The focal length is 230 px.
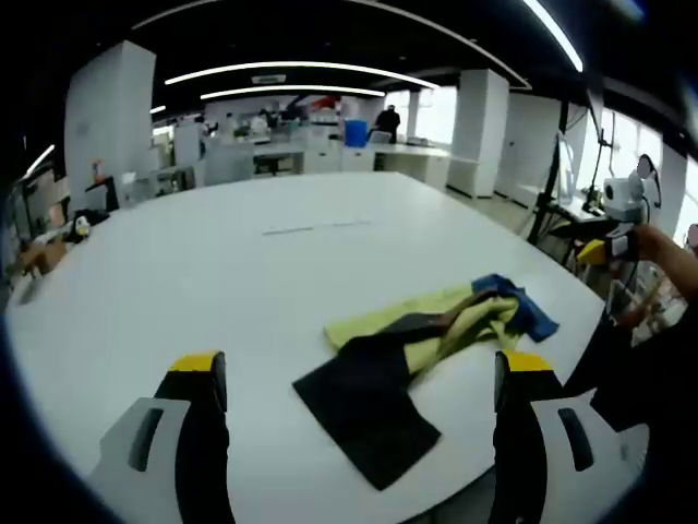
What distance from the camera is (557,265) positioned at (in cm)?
48.3

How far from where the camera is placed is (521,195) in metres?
3.810

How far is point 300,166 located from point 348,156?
55.0 centimetres

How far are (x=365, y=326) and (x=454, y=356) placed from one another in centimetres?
12.7

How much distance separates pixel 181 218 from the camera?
57.9 centimetres

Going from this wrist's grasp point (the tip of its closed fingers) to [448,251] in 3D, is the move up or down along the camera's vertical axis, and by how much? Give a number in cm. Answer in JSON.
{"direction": "up", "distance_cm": 6.3}

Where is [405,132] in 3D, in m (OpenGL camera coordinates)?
(1.269, 3.390, -5.602)

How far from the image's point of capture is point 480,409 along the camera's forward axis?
195mm

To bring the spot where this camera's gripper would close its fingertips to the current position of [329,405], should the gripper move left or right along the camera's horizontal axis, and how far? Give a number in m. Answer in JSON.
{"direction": "left", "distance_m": 0.026}

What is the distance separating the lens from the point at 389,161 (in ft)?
11.407

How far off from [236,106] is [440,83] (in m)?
5.503

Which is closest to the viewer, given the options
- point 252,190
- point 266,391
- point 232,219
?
point 266,391

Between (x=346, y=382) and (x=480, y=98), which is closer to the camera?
(x=346, y=382)

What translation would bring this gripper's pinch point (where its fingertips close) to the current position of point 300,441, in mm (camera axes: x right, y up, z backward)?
(-54, -127, -42)

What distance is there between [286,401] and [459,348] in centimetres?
22.7

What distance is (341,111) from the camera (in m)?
5.495

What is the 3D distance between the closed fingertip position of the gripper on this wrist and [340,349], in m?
0.133

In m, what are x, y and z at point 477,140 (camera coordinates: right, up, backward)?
(2.175, 2.140, -3.467)

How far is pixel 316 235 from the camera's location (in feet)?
1.726

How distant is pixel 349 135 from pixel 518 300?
8.810 feet

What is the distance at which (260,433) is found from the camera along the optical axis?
0.164 m

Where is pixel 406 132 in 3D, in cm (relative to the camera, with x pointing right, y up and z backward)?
(129.6, 338.1, -558.3)

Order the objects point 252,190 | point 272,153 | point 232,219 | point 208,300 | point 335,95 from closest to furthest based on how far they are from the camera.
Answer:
point 208,300
point 232,219
point 252,190
point 272,153
point 335,95

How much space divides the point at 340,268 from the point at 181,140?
7.725ft

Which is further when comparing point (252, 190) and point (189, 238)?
point (252, 190)

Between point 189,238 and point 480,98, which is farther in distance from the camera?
point 480,98

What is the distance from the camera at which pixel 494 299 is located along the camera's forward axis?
0.984 feet
